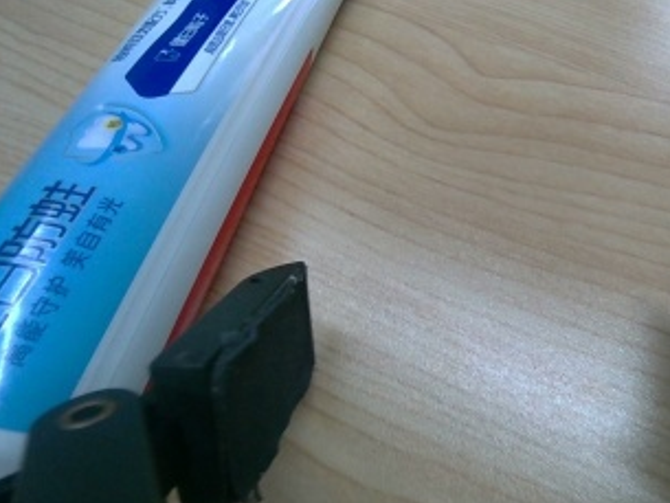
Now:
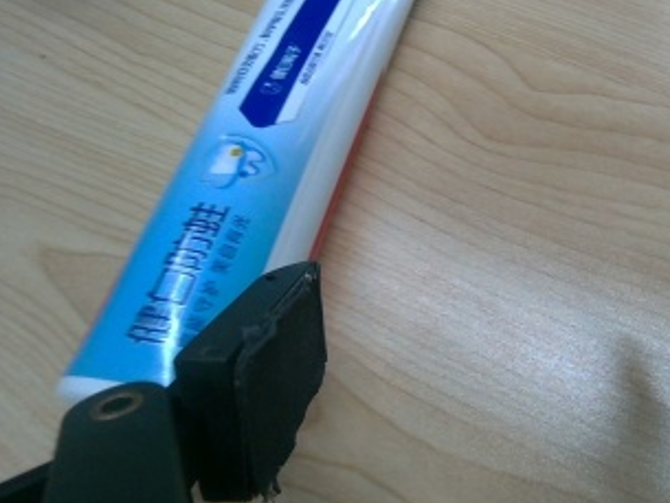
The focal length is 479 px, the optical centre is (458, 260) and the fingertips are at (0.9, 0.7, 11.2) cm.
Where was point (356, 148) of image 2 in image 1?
[279, 134]
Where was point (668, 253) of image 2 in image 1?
[631, 248]
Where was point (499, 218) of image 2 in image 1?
[442, 211]
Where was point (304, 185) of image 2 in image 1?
[203, 167]
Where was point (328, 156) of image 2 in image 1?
[238, 138]
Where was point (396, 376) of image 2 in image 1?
[315, 395]
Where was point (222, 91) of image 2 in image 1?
[110, 59]
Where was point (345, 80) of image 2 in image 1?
[265, 55]
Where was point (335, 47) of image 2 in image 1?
[251, 17]
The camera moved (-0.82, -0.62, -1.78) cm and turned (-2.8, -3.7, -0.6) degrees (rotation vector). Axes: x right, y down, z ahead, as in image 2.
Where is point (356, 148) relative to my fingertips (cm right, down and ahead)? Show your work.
In image 1: (279, 134)
Lens distortion: small
With the camera's turn undone = (279, 134) rotated by (2.8, 3.7, 0.6) degrees = (313, 110)
Shift in x = 313 − 356 = -43 px
Pixels from centre = 313 − 458 = -145 px
Depth = (focal length × move right − pixels from centre × move ahead) ÷ shift = (479 × (-0.82) − (-145) × (-1.78)) ÷ (-43) = (-392.78 − 258.1) ÷ (-43) = -650.88 ÷ (-43) = 15.1 cm
Right of the camera = (x − centre x) × depth ÷ focal length = (356 − 458) × 15.1 ÷ 479 = -3.2 cm
Down from the camera = (y − centre y) × depth ÷ focal length = (148 − 260) × 15.1 ÷ 479 = -3.5 cm
Offset = (right, down, depth) − fingertips = (-3.2, -3.5, 15.1) − (0.9, 0.7, 11.2) = (-4.1, -4.2, 3.9) cm
Would the fingertips close on that exact spot? no
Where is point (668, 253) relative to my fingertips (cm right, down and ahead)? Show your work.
In image 1: (631, 248)
Lens distortion: small
With the camera's turn undone = (631, 248) rotated by (2.8, 3.7, 0.6) degrees = (668, 226)
Shift in y = 226 − 253 = -27 px
Pixels from centre = 226 − 260 = -34 px
Depth = (focal length × move down − pixels from centre × move ahead) ÷ shift = (479 × (-0.62) − (-34) × (-1.78)) ÷ (-27) = (-296.98 − 60.52) ÷ (-27) = -357.5 ÷ (-27) = 13.2 cm
Right of the camera = (x − centre x) × depth ÷ focal length = (668 − 458) × 13.2 ÷ 479 = 5.8 cm
Down from the camera = (y − centre y) × depth ÷ focal length = (253 − 260) × 13.2 ÷ 479 = -0.2 cm
Offset = (right, down, depth) − fingertips = (5.8, -0.2, 13.2) − (0.9, 0.7, 11.2) = (4.9, -0.9, 2.0) cm
Would the fingertips close on that exact spot? no
